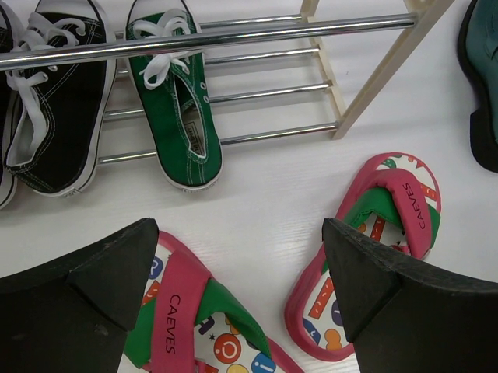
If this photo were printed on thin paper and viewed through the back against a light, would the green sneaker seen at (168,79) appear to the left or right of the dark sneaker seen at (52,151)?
Left
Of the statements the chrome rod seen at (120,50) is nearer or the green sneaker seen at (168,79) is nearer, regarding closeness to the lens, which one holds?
The chrome rod is nearer
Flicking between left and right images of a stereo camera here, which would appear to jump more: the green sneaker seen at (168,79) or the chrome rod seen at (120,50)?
The chrome rod
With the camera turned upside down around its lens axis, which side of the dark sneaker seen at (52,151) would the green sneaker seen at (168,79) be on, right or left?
Left
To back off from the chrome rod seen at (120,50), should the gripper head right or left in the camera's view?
Right
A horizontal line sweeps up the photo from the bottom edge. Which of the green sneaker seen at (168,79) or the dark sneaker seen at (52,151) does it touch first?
The dark sneaker
